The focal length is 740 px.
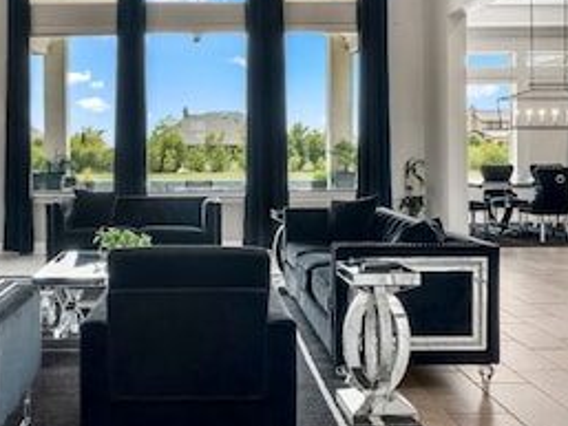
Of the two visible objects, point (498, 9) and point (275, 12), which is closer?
point (275, 12)

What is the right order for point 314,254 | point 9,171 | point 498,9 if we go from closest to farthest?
point 314,254
point 9,171
point 498,9

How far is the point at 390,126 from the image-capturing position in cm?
915

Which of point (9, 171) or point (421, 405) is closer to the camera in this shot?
point (421, 405)

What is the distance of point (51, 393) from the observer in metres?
3.88

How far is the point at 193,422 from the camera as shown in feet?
9.39

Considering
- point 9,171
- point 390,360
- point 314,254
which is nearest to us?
point 390,360

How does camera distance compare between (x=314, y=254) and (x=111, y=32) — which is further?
(x=111, y=32)

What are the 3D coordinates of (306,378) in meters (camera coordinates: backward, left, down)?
(-4.28, -0.11, 0.92)

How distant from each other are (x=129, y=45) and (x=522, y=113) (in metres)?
7.31

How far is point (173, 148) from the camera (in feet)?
29.8

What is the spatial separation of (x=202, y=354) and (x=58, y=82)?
22.7 ft

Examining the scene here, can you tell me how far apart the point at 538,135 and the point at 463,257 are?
9.71 meters

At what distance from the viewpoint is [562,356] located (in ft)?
16.2

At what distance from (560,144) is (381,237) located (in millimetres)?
8530

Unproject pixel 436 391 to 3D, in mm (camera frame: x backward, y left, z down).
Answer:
(-4243, -805, 959)

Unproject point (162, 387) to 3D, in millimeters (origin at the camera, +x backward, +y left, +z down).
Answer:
(-2831, 469, 656)

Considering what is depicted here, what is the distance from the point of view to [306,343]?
5074 millimetres

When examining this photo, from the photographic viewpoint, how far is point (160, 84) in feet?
29.5

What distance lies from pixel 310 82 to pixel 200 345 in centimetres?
682

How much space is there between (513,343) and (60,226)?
13.5 ft

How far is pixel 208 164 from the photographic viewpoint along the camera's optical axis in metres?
9.17

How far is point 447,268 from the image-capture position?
13.9 ft
